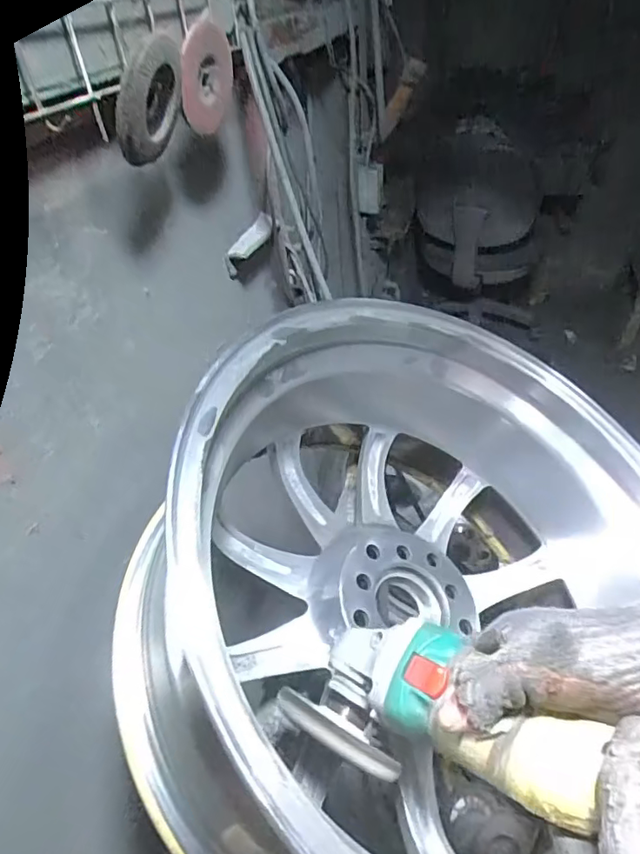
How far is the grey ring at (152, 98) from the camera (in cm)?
43.9
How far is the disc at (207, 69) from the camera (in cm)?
52.6
